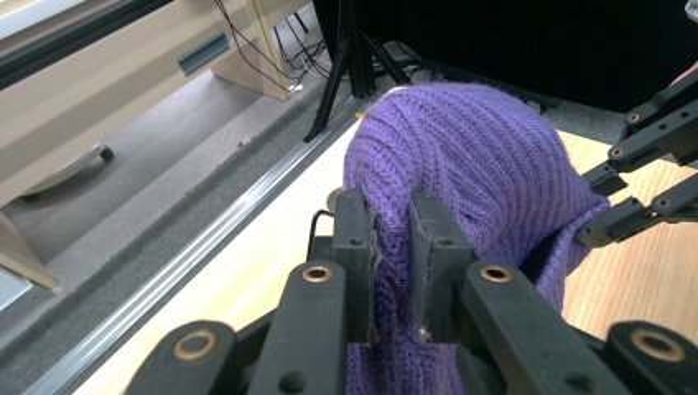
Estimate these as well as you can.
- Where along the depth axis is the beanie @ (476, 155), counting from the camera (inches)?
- Its depth is about 5.0 inches.
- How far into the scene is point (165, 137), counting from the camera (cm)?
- 160.0 centimeters, roughly.
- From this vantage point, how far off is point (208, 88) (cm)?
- The camera is 181.5 centimeters from point (208, 88).
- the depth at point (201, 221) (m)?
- The camera is 1.254 meters from point (201, 221).
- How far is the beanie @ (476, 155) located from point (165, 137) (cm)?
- Best guess: 172.8 centimeters.
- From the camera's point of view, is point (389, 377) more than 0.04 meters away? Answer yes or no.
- Yes
